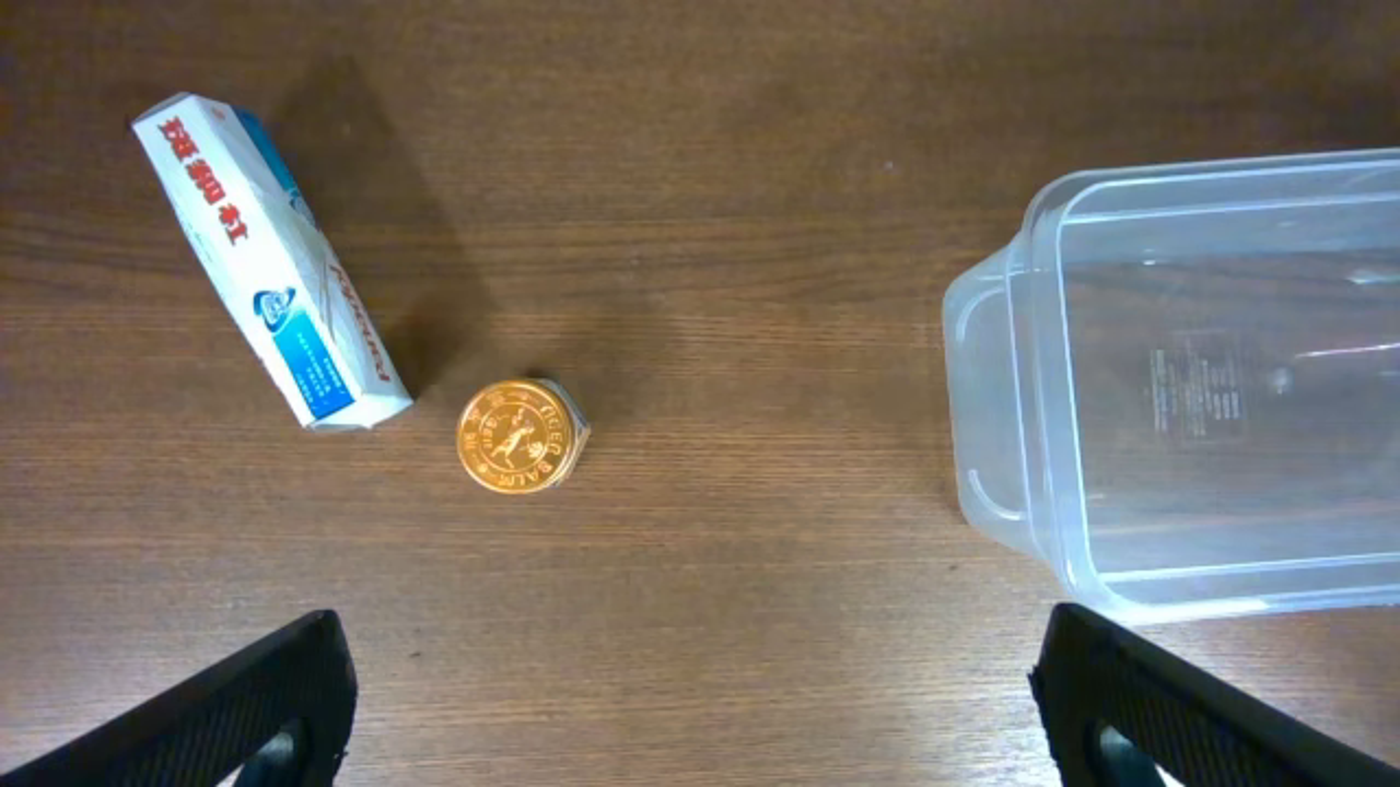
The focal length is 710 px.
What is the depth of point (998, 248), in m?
0.306
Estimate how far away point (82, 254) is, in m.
0.285
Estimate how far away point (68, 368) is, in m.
0.282
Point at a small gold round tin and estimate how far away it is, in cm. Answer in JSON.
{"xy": [521, 427], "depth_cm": 23.7}
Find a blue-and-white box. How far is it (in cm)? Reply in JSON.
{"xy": [259, 243], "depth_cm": 24.1}
